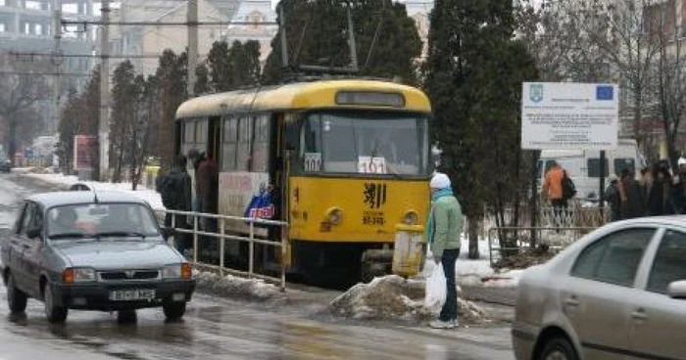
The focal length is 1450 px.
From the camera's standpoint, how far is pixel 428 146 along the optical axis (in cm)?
2283

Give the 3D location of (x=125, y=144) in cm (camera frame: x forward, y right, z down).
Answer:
(6838, -1023, -169)

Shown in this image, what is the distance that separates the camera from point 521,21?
124 feet

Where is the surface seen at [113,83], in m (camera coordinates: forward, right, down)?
(76.94, -12.18, -5.12)

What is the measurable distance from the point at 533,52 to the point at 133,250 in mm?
28503

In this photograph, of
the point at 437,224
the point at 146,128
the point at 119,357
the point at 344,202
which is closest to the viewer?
the point at 119,357

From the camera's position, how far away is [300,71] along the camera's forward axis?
26016mm

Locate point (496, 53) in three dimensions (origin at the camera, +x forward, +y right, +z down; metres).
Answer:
(25.52, 2.70, -2.23)

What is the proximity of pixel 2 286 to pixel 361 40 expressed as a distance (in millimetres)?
14499

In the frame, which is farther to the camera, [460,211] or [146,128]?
[146,128]

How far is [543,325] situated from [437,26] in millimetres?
15939

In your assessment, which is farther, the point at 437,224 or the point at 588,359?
the point at 437,224

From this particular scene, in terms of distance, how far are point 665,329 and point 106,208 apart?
10171 mm

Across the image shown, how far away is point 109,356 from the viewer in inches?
540

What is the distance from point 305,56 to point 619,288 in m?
26.9

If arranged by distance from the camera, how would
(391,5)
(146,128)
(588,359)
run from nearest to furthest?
(588,359)
(391,5)
(146,128)

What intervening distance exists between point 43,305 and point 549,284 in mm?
10277

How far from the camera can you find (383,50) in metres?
33.5

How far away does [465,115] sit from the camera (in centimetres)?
2566

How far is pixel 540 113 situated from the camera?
79.5 feet

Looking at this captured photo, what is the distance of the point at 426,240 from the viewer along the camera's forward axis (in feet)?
57.4

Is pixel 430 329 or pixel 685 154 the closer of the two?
pixel 430 329

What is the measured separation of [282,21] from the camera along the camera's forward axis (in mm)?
31375
